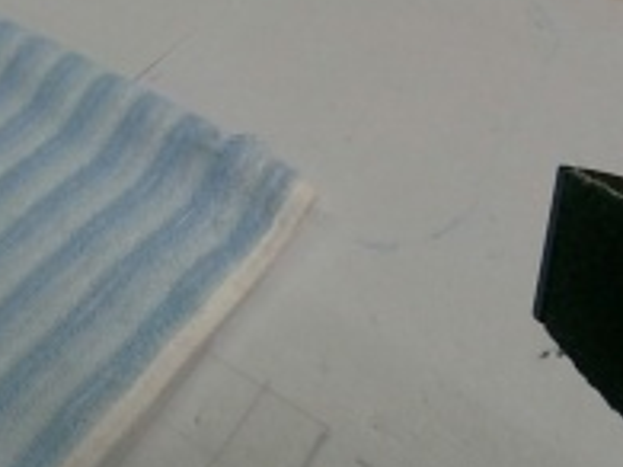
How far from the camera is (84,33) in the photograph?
0.286m

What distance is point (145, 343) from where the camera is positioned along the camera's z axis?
19.9 cm

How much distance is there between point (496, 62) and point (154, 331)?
0.619ft

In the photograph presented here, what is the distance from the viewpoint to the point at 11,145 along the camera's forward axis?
0.239 metres

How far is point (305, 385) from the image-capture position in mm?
200

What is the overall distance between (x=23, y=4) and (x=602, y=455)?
0.909 feet

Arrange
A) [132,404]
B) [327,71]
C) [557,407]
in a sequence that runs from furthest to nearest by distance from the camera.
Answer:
[327,71], [557,407], [132,404]

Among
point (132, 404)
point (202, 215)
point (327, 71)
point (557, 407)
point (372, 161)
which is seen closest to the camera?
point (132, 404)

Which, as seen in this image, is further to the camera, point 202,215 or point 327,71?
point 327,71

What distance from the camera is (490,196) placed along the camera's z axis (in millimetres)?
255

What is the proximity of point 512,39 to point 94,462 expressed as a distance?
245 mm

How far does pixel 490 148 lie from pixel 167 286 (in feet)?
0.436

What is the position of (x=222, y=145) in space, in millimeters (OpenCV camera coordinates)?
(-33, -32, 253)

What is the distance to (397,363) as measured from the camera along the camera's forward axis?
20.9 cm

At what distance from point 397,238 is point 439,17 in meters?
0.133

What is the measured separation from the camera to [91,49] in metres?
0.280

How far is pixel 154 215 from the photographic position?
0.228 meters

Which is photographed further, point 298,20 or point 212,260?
point 298,20

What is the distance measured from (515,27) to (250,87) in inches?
5.05

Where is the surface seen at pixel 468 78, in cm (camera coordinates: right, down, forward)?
(6.3, -6.4, 29.6)

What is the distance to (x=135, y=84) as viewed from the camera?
0.877 feet

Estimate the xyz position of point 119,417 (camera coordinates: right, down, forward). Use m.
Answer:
(-0.052, 0.049, 0.185)

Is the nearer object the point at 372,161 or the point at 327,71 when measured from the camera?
the point at 372,161
